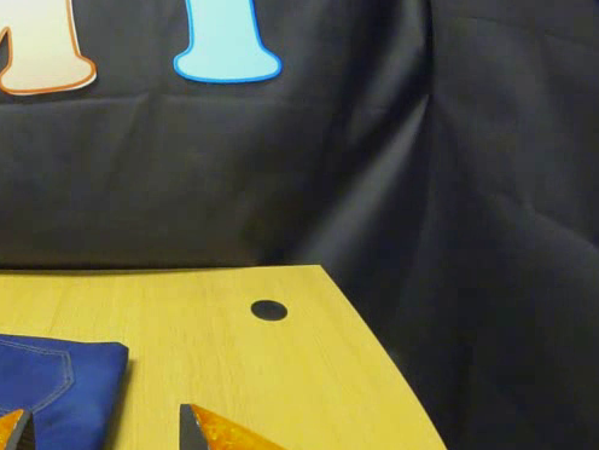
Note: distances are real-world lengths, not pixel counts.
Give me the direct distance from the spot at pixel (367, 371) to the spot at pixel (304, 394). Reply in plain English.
My estimate is 9.5 cm.
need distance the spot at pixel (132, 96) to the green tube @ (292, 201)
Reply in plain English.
I can't tell, because I don't see any green tube.
